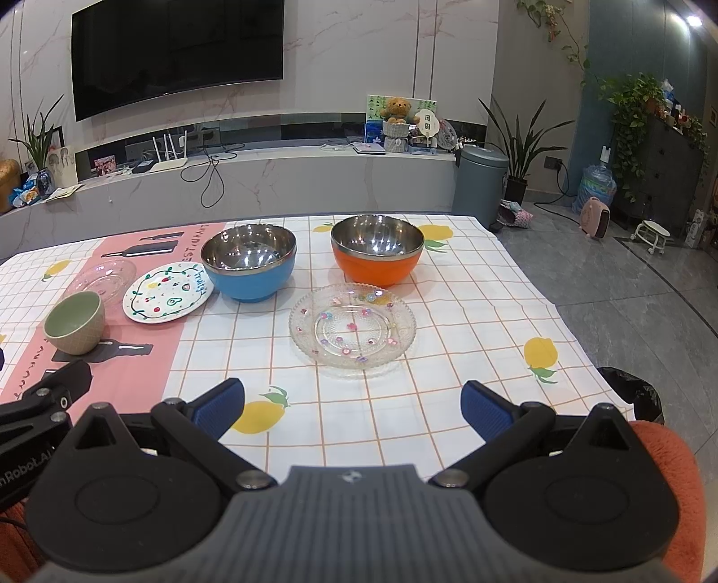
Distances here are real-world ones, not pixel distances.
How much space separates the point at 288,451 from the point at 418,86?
5.959 ft

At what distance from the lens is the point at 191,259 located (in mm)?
516

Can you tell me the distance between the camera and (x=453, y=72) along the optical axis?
1.456 m

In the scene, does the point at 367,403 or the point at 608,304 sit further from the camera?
the point at 608,304

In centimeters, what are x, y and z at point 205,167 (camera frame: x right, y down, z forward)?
(-69.3, -63.5, 138.7)

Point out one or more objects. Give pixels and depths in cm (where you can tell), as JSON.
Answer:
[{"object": "glass plate", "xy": [352, 330]}, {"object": "blue bowl", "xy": [249, 263]}, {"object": "orange bowl", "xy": [377, 256], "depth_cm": 40.5}, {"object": "worktop", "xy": [471, 314], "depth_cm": 43.0}]

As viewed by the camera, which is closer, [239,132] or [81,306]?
[81,306]

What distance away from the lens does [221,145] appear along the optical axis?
1542mm

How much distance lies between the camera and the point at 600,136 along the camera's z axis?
65.09 inches

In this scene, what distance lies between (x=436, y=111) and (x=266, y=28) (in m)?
0.995

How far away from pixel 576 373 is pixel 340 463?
0.304 meters

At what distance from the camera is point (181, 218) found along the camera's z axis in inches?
59.59

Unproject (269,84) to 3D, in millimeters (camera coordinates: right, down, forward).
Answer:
(-424, -1105, 1405)

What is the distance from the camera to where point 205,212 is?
152.2 centimetres

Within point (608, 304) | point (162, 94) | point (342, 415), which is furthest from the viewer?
point (162, 94)

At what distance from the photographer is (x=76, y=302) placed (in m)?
0.351

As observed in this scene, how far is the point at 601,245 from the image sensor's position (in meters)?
1.566

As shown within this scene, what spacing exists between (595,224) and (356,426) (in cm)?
198.1
